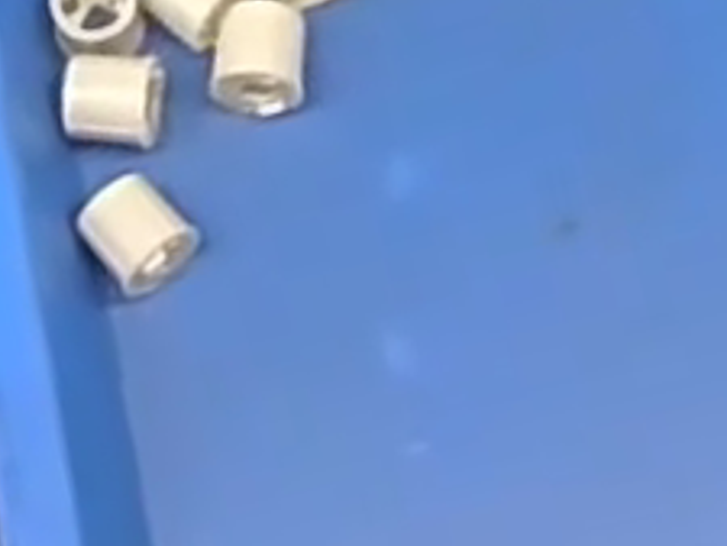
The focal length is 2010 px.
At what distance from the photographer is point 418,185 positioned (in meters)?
0.440

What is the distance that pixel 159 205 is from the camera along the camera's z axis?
42.5cm

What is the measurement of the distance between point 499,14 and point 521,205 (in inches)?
1.74

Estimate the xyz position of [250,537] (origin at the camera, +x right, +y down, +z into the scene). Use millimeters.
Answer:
(-23, 54, 413)

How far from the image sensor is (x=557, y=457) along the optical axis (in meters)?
0.428

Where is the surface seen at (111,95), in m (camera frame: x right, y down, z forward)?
(-0.054, -0.038, 0.429)

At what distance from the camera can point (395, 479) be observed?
0.421 m

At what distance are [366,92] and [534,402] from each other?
7.7cm

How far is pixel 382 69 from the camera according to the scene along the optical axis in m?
0.444

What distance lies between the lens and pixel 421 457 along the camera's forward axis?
0.423 metres

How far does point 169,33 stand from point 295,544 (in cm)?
11.7

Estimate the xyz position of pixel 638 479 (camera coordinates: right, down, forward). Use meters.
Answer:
(0.057, 0.043, 0.427)

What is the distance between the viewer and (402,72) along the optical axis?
444 millimetres

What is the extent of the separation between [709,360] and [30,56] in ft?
0.517

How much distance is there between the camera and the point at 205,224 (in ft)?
1.418

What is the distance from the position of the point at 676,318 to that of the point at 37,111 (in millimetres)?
143

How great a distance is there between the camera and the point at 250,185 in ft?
1.433

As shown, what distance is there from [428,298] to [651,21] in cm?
8.2
